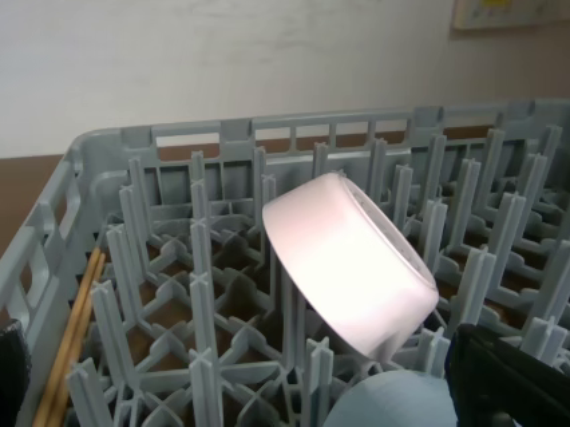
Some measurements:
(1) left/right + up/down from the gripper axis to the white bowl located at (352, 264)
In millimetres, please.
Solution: 61mm to the right, 57mm down
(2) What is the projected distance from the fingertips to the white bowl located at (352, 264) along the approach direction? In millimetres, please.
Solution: 113mm
